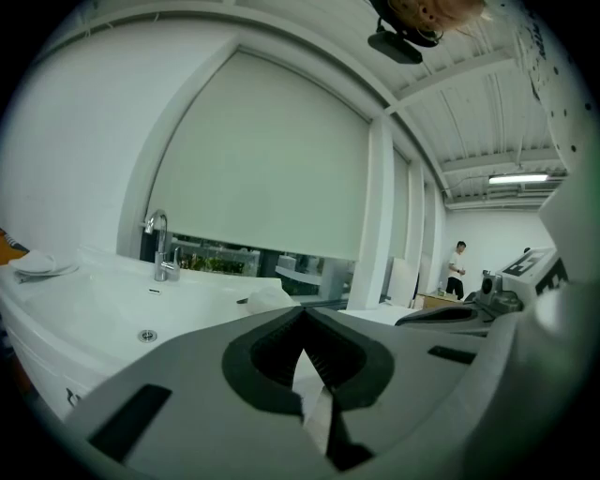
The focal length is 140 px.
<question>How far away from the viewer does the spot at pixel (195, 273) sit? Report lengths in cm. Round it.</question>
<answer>51 centimetres</answer>
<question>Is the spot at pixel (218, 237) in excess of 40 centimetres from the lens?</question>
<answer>yes</answer>
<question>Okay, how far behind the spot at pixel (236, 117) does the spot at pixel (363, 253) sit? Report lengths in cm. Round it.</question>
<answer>50 centimetres</answer>
